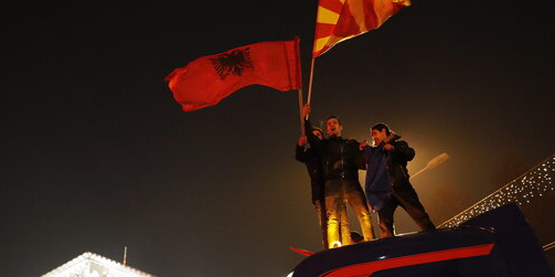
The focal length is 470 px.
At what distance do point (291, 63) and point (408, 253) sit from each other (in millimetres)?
6622

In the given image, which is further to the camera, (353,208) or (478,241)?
(353,208)

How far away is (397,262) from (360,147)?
4.12 m

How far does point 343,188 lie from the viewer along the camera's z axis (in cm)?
694

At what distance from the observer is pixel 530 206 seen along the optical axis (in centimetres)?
2868

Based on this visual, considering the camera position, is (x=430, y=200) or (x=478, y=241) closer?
(x=478, y=241)

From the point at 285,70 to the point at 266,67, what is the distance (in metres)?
0.37

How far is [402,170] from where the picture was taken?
243 inches

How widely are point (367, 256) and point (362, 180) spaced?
15.1 metres

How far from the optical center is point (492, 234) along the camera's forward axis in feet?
9.35

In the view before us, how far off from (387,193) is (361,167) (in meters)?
1.32

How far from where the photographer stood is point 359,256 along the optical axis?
2877 mm

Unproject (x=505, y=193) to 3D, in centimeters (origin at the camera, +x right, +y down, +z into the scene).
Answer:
(667, 161, 1404)

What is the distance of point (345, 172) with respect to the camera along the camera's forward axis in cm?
702

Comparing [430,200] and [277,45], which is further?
[430,200]

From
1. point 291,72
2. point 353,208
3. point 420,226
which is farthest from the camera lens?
point 291,72

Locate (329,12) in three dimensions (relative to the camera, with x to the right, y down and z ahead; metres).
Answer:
(0.97, -2.35, 8.79)

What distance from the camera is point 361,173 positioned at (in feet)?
58.5

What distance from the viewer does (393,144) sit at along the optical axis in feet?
20.4

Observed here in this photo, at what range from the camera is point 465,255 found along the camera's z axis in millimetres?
2726

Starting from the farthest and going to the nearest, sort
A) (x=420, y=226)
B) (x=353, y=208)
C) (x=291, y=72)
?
1. (x=291, y=72)
2. (x=353, y=208)
3. (x=420, y=226)

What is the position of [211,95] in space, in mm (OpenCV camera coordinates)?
(-1318, -859, 9305)

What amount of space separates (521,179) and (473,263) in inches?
450
